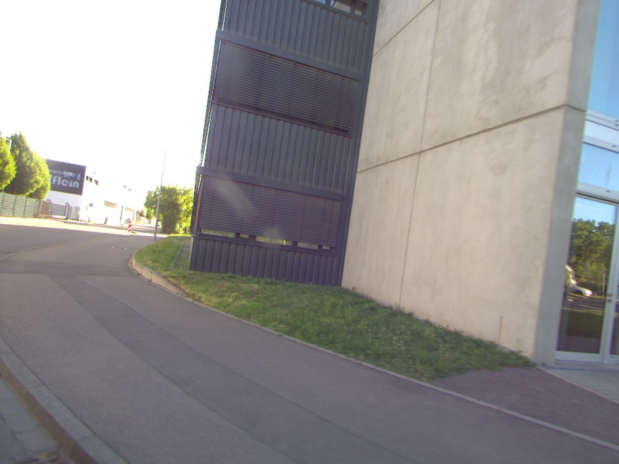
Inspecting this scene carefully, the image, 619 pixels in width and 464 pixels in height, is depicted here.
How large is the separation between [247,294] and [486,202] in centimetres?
490

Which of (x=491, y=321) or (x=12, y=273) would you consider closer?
(x=491, y=321)

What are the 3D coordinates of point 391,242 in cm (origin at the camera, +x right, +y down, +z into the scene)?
(197, 24, 916)

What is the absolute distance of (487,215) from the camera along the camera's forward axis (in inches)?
247

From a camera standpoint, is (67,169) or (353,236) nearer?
(353,236)

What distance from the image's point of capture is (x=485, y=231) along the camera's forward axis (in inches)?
246

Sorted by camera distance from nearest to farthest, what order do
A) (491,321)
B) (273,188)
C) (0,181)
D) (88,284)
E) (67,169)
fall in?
(491,321) → (88,284) → (273,188) → (0,181) → (67,169)

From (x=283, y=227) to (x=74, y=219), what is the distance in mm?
59037

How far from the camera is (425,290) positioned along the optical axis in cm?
761

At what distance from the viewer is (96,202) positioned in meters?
68.0

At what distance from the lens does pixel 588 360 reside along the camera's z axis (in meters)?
5.65

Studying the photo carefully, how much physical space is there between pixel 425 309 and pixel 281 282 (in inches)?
161

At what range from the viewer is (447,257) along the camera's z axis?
7.10 m

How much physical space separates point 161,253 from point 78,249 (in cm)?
411

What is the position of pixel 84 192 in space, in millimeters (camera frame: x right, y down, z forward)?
(-34706, -5800, 59770)

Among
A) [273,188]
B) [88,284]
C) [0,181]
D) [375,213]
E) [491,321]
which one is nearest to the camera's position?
[491,321]

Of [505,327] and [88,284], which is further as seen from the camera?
[88,284]

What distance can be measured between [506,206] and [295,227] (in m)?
6.29

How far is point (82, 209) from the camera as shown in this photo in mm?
59763

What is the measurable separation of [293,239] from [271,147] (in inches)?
102

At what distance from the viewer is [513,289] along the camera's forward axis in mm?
5558

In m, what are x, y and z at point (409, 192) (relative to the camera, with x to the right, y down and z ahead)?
(2.29, -0.87, 8.68)

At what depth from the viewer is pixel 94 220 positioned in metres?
66.5
